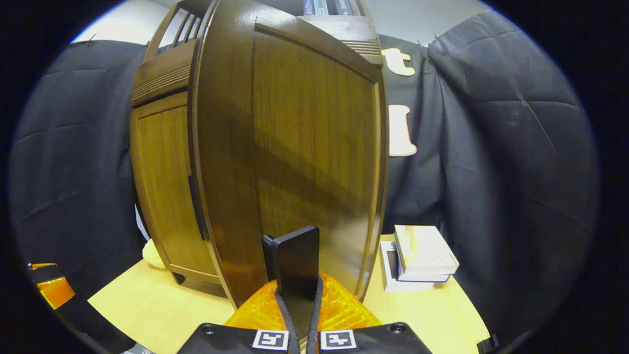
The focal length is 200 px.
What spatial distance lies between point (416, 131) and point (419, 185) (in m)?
0.094

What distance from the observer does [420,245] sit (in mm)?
136

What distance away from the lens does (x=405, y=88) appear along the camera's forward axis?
0.854 feet

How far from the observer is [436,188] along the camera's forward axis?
26.3cm

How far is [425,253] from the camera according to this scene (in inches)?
4.85

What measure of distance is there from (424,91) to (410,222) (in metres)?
0.239

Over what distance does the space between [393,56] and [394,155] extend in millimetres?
195

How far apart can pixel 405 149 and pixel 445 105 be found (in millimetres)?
107

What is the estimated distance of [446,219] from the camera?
9.59 inches

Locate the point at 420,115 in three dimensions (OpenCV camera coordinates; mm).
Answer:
(163, -109, 261)

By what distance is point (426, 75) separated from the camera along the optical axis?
0.822ft

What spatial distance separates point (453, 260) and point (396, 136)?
214 millimetres

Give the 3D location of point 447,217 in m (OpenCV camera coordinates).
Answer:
(0.200, 0.063, 0.243)

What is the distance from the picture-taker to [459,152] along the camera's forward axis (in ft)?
0.731

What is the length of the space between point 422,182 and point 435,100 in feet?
0.493

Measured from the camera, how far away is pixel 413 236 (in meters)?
0.153

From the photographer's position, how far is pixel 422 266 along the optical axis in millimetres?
110

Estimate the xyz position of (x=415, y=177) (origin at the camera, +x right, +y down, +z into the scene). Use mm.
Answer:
(154, -1, 274)
